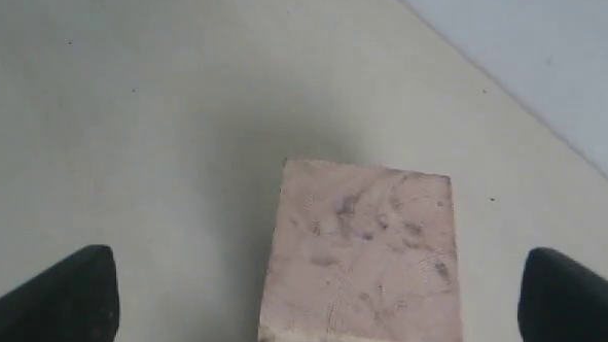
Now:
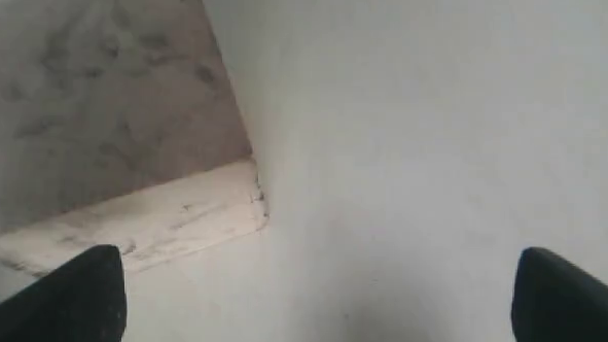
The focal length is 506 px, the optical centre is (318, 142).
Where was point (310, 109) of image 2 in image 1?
[133, 224]
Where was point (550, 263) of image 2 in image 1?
on the gripper
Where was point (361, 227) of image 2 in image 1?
[193, 301]
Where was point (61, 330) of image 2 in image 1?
on the gripper
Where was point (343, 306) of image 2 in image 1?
out of view
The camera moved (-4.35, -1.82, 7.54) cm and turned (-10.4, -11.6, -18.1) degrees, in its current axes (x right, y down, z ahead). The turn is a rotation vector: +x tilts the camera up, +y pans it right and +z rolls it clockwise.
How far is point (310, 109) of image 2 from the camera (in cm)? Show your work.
Match in image 1: (133, 224)
Lens distortion: small
With the camera's turn undone = (133, 224) rotated by (10.4, 11.6, 18.1) degrees = (241, 88)
Disparity in x = 241 − 310 = -69 px
Pixels from centre = 241 − 318 = -77 px
Depth = (focal length × move right − pixels from centre × move ahead) ÷ disparity = (506 × (-4.35) − (-77) × 7.54) ÷ (-69) = (-2201.1 − (-580.58)) ÷ (-69) = -1620.52 ÷ (-69) = 23.5 cm
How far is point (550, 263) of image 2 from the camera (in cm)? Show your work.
Match in image 1: it moves with the camera, so can't triangulate
Depth by eye ≈ 10.6 cm
